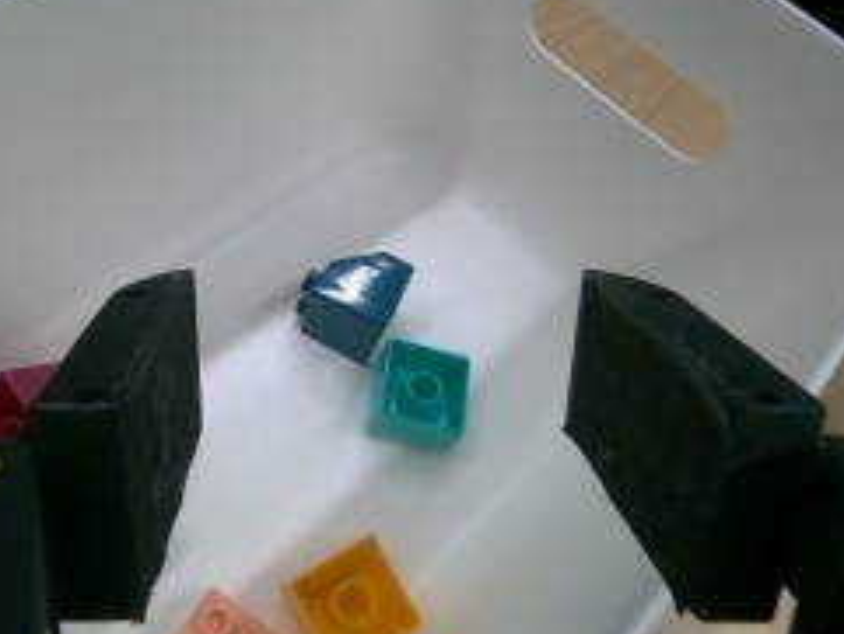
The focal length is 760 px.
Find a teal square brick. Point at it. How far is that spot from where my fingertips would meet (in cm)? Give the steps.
Where the fingertips would meet: at (377, 338), depth ≈ 11.4 cm
Teal square brick: at (429, 373), depth ≈ 27.7 cm
Forward = object depth − fingertip depth = 27.7 − 11.4 = 16.3 cm
Right of the fingertips ≈ 3.3 cm
Down from the fingertips ≈ 2.3 cm
Distance = √(forward² + right² + down²) = √(16.3² + 3.3² + 2.3²) = 16.8 cm
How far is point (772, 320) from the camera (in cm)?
23.0
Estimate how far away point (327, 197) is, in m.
0.332
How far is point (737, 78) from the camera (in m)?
0.235
